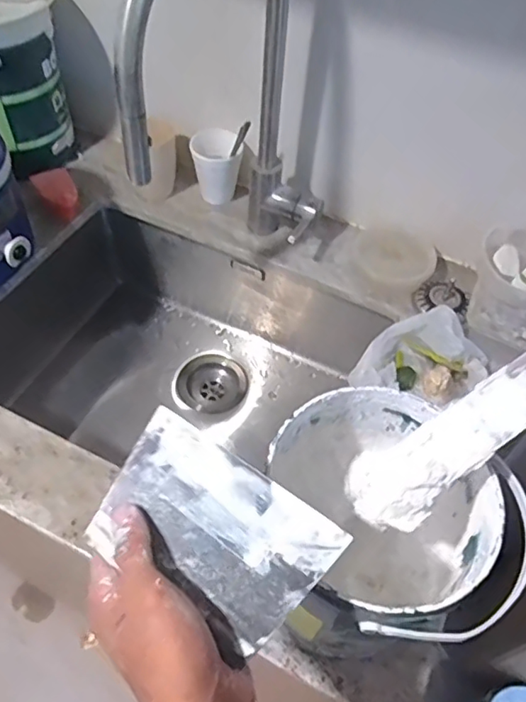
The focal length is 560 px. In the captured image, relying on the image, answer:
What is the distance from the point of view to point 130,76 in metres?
0.491

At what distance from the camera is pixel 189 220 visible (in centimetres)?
85.2

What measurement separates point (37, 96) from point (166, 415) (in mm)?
662

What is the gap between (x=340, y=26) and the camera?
693mm

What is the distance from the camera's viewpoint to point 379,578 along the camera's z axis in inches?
19.02

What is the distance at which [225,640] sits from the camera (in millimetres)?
306

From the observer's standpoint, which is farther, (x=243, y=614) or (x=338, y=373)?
(x=338, y=373)

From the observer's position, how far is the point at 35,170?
2.850 feet

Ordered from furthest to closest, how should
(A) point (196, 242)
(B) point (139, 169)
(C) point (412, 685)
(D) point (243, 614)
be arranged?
(A) point (196, 242) > (B) point (139, 169) > (C) point (412, 685) > (D) point (243, 614)

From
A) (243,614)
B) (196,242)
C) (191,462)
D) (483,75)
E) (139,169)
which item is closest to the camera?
(243,614)

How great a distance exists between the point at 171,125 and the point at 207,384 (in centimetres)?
41.5

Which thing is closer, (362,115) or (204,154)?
(362,115)

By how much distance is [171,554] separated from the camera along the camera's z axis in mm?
328

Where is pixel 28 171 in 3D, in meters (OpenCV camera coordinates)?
(-0.356, -0.272, 0.857)

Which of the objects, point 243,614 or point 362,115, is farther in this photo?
point 362,115

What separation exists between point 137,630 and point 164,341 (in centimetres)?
72.4

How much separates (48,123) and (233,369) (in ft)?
1.563

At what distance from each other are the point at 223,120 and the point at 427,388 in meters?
0.504

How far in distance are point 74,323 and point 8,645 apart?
2.476ft

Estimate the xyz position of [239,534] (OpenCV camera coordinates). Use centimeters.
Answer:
(-1.4, 10.7, 32.9)

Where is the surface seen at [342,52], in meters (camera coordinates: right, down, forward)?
(0.101, -0.380, 0.718)

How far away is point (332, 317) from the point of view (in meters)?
0.865

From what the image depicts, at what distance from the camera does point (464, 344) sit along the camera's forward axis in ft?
2.258
